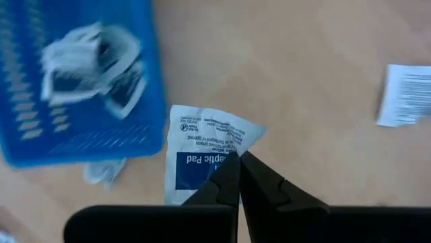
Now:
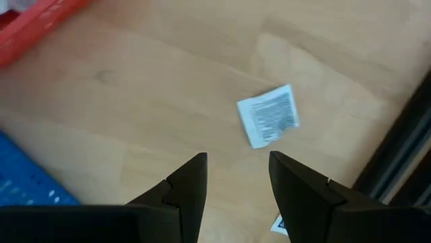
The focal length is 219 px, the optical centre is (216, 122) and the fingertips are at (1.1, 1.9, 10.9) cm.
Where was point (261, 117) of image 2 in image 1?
[406, 91]
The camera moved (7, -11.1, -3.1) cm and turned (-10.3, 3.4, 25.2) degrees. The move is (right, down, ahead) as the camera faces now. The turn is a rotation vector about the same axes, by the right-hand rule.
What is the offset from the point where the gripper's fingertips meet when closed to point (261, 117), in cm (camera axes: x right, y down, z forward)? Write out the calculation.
In image 1: (406, 91)
Lens distortion: small
With the camera's turn undone = (406, 91) rotated by (10.3, -3.4, -25.2) degrees = (358, -26)
Parallax in y = -26 - 117 = -143 px
Pixels from centre = -26 - 122 = -148 px
Depth = (focal length · move down - pixels from centre · move ahead) / parallax = (219 · (-11.1) - (-148) · (-3.1)) / (-143) = (-2430.9 - 458.8) / (-143) = -2889.7 / (-143) = 20.2 cm
Right of the camera = (x - centre x) · depth / focal length = (261 - 216) · 20.2 / 219 = 4.2 cm
Down from the camera = (y - centre y) · depth / focal length = (117 - 122) · 20.2 / 219 = -0.5 cm
From the fingertips = (right, down, depth) - fingertips = (4.2, -0.5, 20.2) - (1.1, 1.9, 10.9) = (3.1, -2.4, 9.3) cm
Would closing now pinch that exact spot? no
